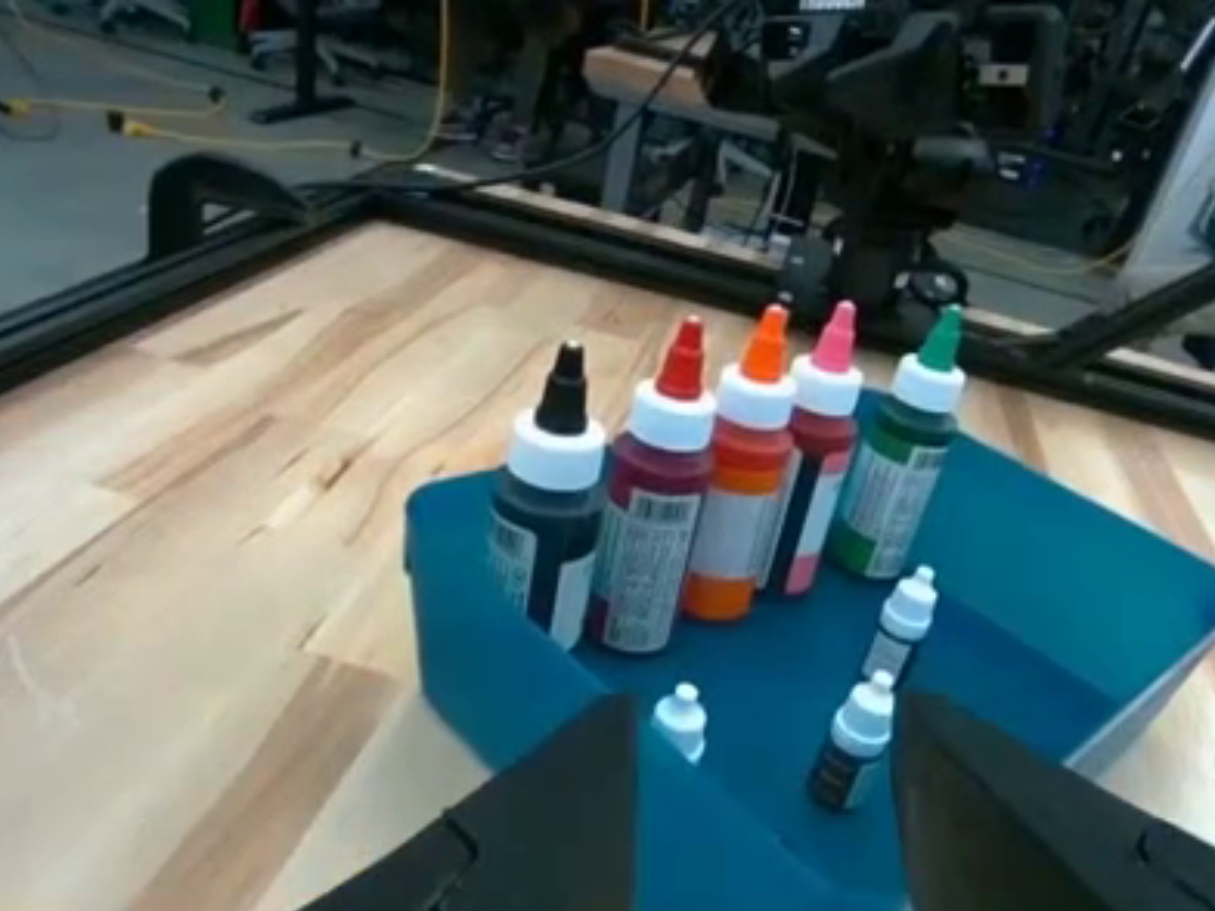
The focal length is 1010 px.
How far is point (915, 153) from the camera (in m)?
0.65
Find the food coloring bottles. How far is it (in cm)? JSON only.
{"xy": [739, 469], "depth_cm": 35.9}
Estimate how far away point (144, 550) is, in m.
0.36
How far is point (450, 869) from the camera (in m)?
0.07
